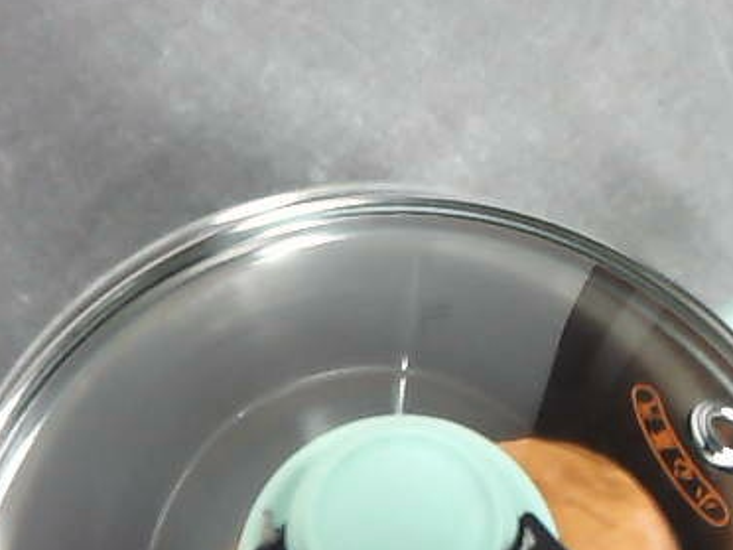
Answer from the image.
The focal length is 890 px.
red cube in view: no
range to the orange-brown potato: 16.6 cm
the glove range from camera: not in the image
